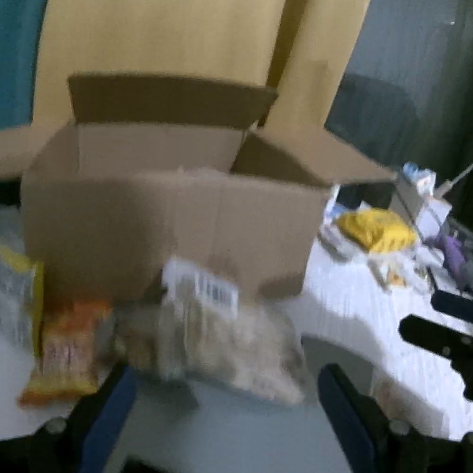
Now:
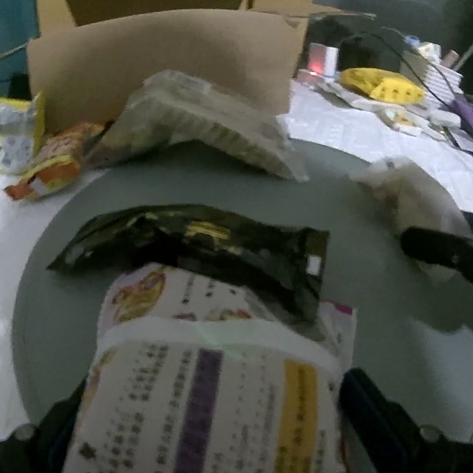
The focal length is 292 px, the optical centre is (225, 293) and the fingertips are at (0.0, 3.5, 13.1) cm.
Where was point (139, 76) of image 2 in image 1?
[151, 248]
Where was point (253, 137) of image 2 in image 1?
[278, 376]
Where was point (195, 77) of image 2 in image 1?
[221, 279]
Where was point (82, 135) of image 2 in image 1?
[93, 334]
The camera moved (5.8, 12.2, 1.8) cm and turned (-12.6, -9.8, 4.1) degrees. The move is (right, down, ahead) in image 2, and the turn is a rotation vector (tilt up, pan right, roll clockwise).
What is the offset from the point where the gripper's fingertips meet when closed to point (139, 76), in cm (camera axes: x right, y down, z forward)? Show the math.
In image 1: (151, 248)
Lens distortion: too large to triangulate
Depth ≈ 20.3 cm
Right of the camera ≈ -7.9 cm
Down from the camera ≈ -19.8 cm
Offset = (right, down, depth) - fingertips = (-7.9, -19.8, 20.3) - (0.0, 3.5, 13.1) = (-7.9, -23.3, 7.2) cm
If I closed now, would that point be between the fingertips? no
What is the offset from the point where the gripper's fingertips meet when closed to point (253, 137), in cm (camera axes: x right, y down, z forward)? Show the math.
In image 1: (278, 376)
Lens distortion: too large to triangulate
Depth ≈ 18.0 cm
Right of the camera ≈ 1.9 cm
Down from the camera ≈ -10.8 cm
Offset = (right, down, depth) - fingertips = (1.9, -10.8, 18.0) - (0.0, 3.5, 13.1) = (1.9, -14.3, 4.9) cm
If I closed now, would that point be between the fingertips? no
